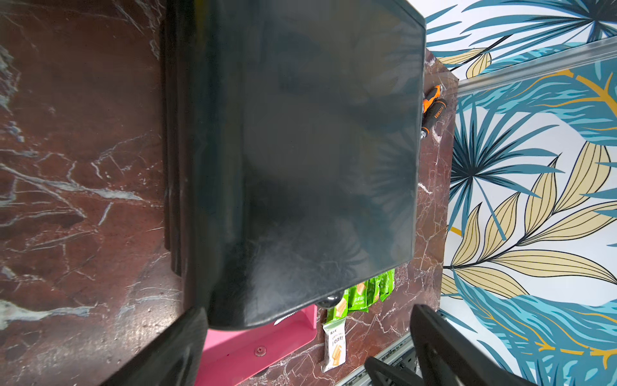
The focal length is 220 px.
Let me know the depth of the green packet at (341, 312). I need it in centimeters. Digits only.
39.4
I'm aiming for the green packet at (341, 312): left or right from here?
right
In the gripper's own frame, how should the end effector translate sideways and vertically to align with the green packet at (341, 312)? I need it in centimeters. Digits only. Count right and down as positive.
6.3, 27.3
